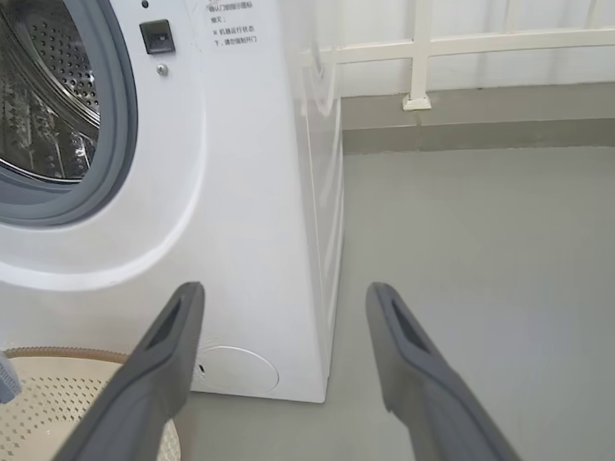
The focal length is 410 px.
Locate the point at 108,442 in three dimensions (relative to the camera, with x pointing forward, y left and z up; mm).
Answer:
(58, 30, -32)

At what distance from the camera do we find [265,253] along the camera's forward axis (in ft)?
1.156

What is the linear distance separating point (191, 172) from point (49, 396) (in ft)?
1.258

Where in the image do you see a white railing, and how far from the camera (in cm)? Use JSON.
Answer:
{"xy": [422, 37], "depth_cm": 100.6}

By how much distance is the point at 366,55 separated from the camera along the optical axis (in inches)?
40.77

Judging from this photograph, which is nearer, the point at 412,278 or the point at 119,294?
the point at 119,294

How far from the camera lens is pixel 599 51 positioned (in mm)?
1064

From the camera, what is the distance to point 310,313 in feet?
1.289

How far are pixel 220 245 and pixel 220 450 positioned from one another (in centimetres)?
27.6

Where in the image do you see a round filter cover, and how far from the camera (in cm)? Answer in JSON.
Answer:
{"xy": [237, 371], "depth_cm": 47.0}

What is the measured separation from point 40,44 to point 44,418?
54.4 centimetres

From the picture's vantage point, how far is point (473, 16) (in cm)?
100.1

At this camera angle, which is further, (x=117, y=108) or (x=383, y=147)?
(x=383, y=147)

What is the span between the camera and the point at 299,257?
35.1cm

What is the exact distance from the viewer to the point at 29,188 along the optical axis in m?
0.418

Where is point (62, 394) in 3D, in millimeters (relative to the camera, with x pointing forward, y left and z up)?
(486, 308, -207)

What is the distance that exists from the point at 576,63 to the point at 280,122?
1.134m

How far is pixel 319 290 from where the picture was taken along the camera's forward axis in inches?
16.07

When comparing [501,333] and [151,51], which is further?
[501,333]
